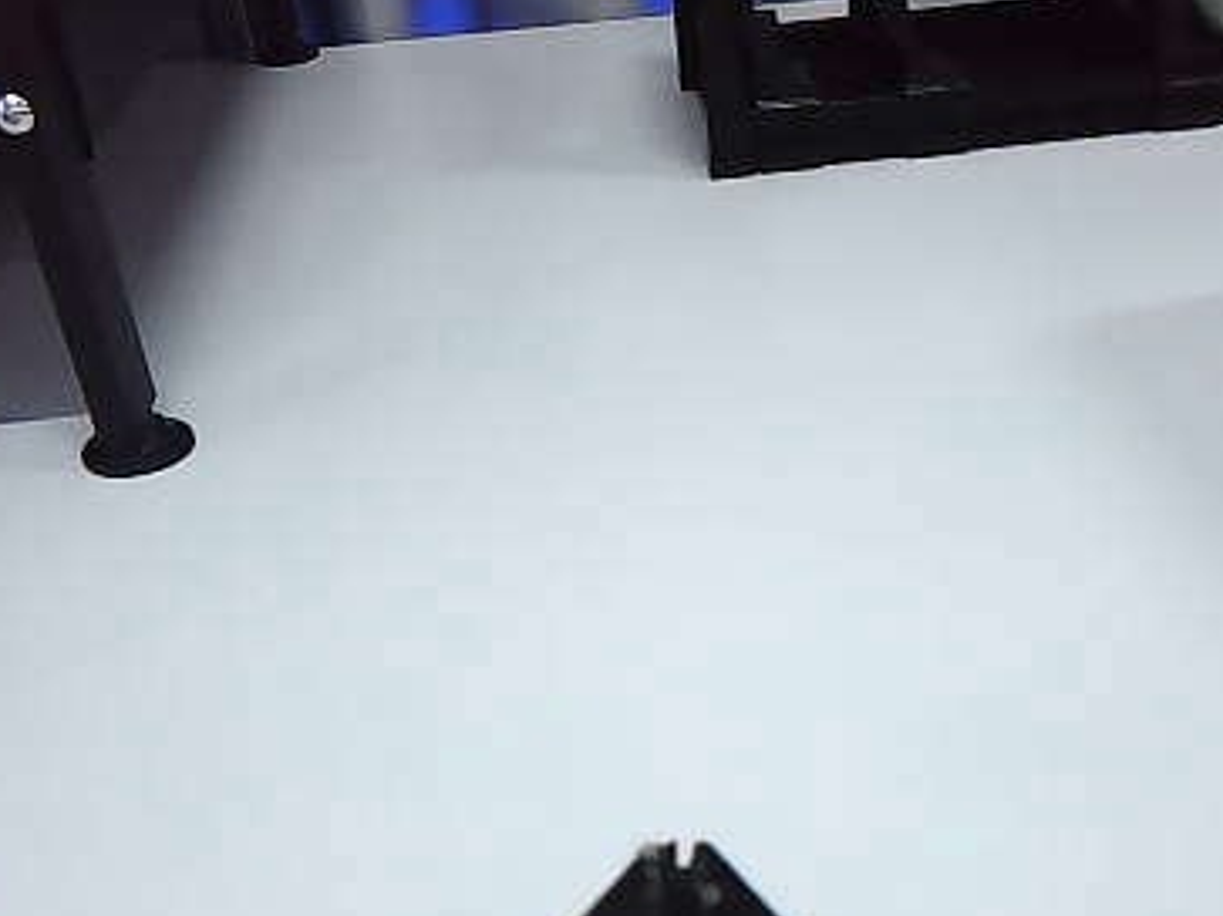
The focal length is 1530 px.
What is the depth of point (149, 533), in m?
0.370
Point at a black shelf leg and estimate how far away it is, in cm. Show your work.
Pixel: (133, 442)
Edge pixels: (22, 156), (148, 472)
Size in pixels = √((148 - 22)² + (472 - 156)²) = 340 px
Actual size ≈ 8.4 cm
Depth = focal length × actual size / size in pixels = 1530 × 8.4 / 340 = 37.8 cm
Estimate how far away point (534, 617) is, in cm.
33.3
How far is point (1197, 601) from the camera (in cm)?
32.4
